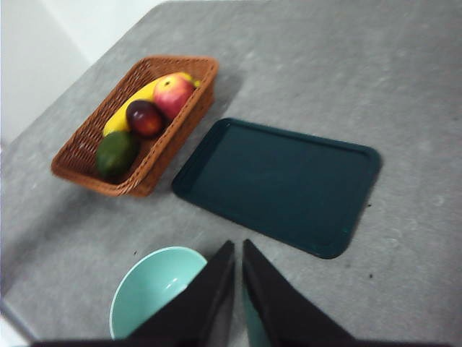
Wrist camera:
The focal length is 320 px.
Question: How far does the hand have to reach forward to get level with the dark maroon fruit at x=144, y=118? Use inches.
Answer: 16 in

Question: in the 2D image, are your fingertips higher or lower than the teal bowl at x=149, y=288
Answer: Higher

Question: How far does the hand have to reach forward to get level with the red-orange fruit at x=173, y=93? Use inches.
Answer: 17 in

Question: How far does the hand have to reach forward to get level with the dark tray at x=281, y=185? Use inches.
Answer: 12 in

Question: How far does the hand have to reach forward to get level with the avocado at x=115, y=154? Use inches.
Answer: 15 in

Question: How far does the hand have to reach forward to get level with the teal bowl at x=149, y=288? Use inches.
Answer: 8 in

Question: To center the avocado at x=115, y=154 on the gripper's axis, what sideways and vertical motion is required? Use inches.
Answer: Left by 7 in and down by 3 in

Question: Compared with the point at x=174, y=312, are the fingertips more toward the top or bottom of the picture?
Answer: Top

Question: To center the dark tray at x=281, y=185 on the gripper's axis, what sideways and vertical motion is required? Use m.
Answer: Right by 0.06 m and down by 0.10 m

